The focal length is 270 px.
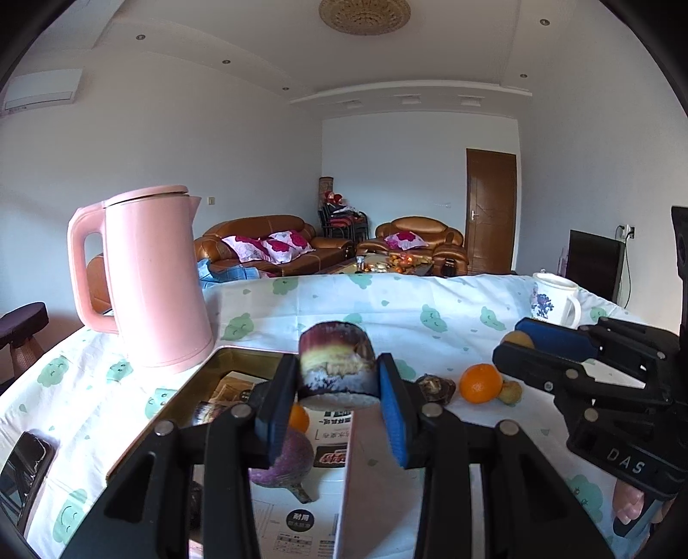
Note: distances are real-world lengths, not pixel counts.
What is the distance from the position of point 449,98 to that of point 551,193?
205.3 cm

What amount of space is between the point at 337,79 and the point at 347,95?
0.404m

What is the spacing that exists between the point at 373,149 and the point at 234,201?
2.615m

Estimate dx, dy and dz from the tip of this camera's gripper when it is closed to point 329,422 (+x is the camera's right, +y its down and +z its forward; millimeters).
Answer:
(-7, 81, 89)

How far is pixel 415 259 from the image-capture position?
2.252 m

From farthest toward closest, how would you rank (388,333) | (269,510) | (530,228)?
(530,228), (388,333), (269,510)

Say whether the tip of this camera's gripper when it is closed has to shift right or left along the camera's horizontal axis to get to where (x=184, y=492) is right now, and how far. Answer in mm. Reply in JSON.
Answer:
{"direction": "left", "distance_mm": 42}

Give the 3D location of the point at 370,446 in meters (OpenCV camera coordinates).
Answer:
(0.029, 0.129, 0.194)

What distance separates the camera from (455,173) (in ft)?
11.980

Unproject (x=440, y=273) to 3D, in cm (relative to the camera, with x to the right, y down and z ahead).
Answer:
(129.8, -25.8, 312.6)

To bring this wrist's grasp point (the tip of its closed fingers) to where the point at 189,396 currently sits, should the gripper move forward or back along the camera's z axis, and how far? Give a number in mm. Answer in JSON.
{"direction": "forward", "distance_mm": 66}

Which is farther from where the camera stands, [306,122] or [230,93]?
[306,122]

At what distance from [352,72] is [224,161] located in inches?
82.43

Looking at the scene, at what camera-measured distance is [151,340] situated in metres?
0.260

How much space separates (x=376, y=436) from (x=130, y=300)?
30.5cm

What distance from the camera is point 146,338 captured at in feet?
0.846

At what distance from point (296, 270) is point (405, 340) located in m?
2.247

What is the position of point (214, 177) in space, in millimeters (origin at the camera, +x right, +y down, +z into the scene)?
(-1386, -1324, 2553)

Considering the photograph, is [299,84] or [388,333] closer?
[388,333]

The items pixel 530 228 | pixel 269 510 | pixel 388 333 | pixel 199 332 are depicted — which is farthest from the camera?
pixel 530 228

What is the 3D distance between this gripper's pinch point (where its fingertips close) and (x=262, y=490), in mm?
122

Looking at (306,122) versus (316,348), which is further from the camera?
(306,122)

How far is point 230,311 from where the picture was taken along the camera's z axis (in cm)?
40.9

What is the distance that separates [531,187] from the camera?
9.332ft

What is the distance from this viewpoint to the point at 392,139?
3.881 m

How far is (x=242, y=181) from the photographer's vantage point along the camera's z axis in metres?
2.943

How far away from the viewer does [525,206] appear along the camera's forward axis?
3.164m
